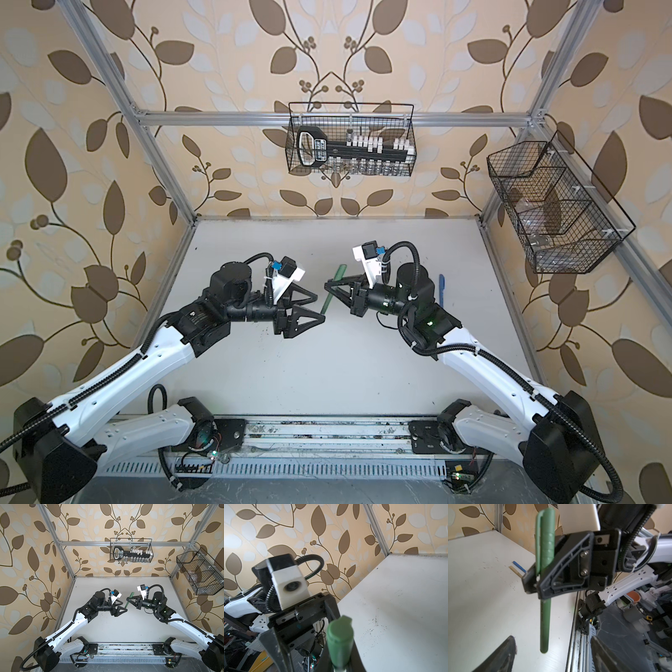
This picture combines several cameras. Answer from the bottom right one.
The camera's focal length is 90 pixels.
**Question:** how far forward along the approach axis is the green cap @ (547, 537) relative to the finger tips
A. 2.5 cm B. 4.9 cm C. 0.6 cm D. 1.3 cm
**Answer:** A

